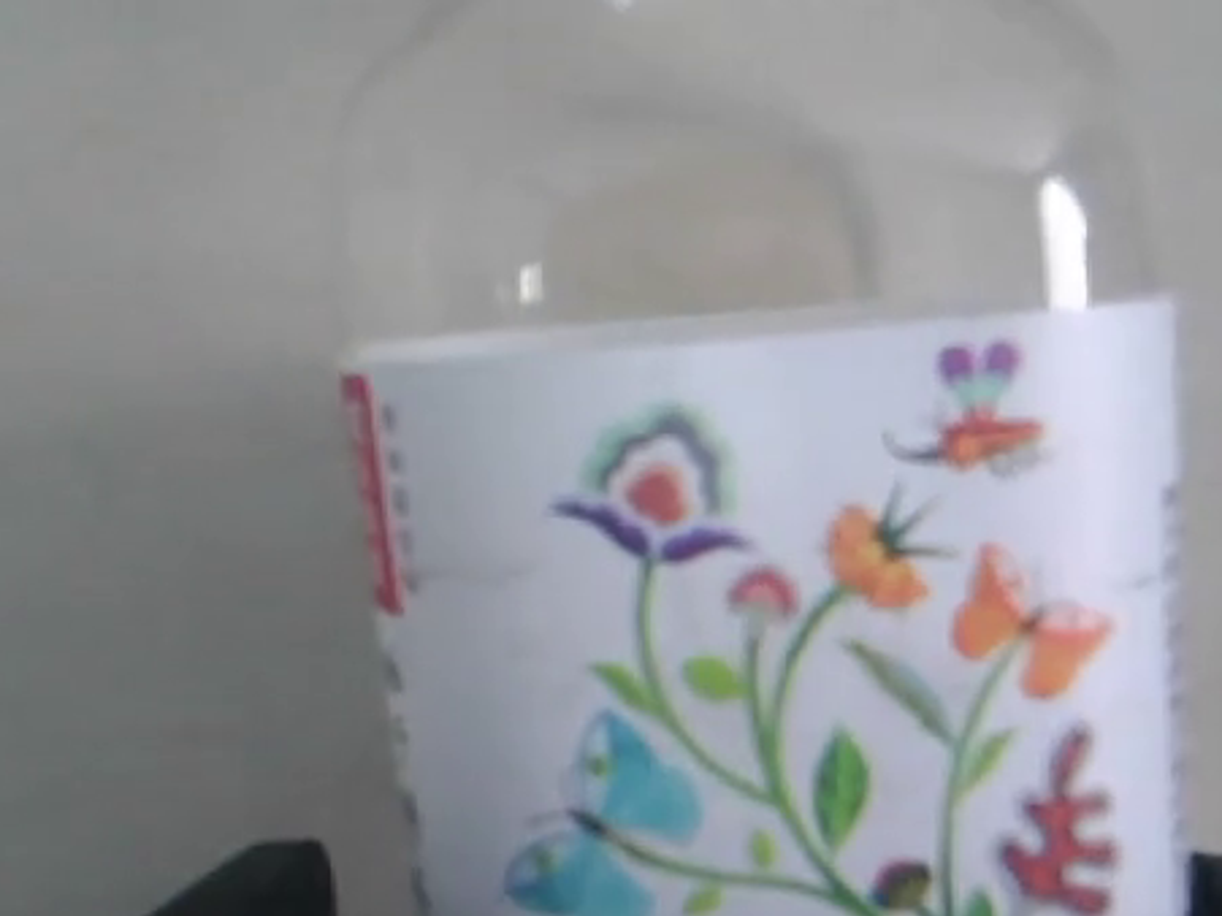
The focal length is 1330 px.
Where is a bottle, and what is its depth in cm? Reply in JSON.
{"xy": [760, 359], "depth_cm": 8.3}
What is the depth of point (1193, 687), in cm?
15.9
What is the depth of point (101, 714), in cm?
14.7
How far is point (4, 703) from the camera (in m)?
0.145
